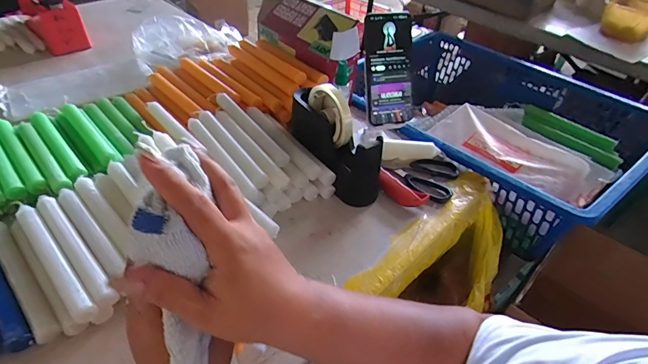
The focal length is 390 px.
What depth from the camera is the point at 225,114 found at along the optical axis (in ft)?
2.07

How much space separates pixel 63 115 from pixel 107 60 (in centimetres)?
26.6

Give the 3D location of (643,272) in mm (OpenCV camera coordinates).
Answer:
(659, 186, 796)

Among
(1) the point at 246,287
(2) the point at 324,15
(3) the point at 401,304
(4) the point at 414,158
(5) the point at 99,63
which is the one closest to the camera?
(1) the point at 246,287

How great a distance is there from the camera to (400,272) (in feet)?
1.58

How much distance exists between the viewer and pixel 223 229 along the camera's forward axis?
24.5 cm

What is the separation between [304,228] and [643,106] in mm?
710

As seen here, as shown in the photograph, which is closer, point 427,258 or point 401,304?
point 401,304

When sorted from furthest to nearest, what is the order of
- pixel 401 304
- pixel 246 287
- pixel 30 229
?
pixel 30 229, pixel 401 304, pixel 246 287

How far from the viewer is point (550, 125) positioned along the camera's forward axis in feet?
2.67

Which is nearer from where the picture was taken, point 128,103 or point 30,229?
point 30,229

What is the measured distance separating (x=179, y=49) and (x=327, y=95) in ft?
1.50

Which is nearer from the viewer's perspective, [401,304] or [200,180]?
[200,180]

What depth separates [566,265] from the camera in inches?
34.09

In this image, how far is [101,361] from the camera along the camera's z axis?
37.7 centimetres

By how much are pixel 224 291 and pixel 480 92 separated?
994 millimetres

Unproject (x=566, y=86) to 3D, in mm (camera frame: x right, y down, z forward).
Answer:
(526, -209, 839)

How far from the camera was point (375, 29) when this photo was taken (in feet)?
1.88

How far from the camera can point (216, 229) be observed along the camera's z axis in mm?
242

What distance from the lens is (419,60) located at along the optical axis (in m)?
1.11

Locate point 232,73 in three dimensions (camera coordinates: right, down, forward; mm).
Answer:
(-177, -211, 749)

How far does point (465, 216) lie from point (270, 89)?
399mm

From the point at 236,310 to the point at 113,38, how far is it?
3.127 feet
